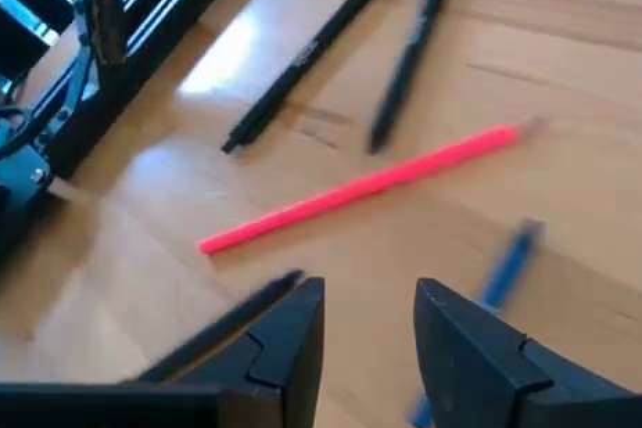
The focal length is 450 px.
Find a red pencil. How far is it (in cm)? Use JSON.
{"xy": [501, 135], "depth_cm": 17.9}
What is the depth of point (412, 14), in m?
0.23
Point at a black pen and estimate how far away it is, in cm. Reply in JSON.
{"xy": [261, 114], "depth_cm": 23.7}
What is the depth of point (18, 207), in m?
0.28
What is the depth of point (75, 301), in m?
0.24
